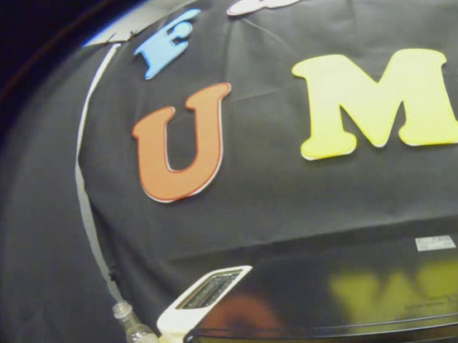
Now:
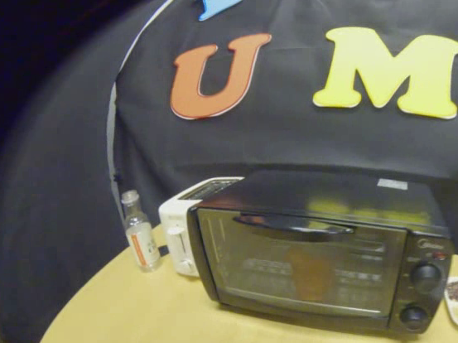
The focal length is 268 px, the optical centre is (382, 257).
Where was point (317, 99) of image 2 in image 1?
[306, 152]
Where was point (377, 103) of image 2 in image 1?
[376, 141]
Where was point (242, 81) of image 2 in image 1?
[213, 145]
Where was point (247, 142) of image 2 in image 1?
[240, 217]
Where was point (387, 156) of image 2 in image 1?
[406, 204]
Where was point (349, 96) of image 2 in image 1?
[343, 140]
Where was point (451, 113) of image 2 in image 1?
out of view
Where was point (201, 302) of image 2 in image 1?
out of view
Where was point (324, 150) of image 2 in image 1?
[332, 211]
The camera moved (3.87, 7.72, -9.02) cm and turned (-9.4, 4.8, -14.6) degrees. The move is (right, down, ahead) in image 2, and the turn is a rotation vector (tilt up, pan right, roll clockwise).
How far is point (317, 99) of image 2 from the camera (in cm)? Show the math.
Same point in image 1: (306, 152)
Lens distortion: too large to triangulate
Depth by eye ≈ 53.1 cm
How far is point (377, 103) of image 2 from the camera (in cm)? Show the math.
Same point in image 1: (376, 141)
Lens distortion: too large to triangulate
Depth by eye ≈ 54.5 cm
